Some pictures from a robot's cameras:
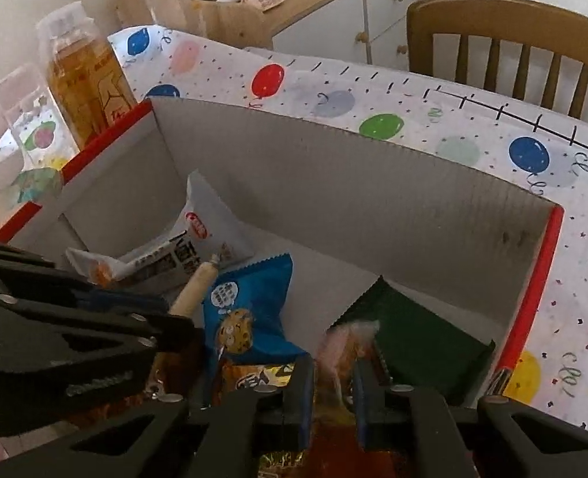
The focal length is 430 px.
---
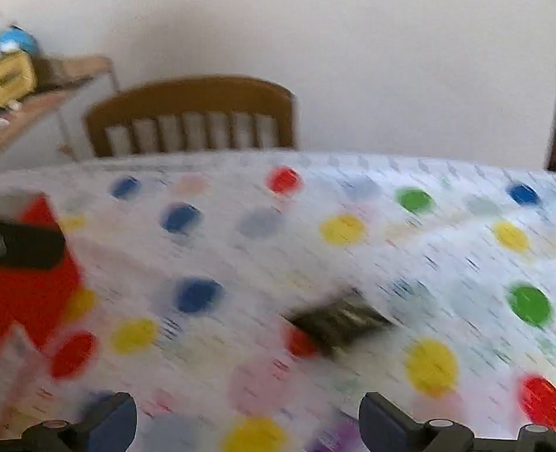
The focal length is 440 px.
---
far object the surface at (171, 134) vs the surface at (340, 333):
surface at (171, 134)
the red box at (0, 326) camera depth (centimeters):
28.3
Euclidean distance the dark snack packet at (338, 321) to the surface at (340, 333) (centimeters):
0.9
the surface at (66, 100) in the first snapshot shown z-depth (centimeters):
31.5
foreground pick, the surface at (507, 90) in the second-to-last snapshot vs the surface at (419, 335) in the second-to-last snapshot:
surface at (419, 335) in the second-to-last snapshot
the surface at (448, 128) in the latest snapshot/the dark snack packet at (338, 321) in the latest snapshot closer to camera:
dark snack packet at (338, 321) in the latest snapshot
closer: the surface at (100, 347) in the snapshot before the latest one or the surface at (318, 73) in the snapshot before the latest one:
surface at (100, 347) in the snapshot before the latest one
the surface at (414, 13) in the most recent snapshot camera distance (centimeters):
99.1
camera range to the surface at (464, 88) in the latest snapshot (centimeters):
108.1
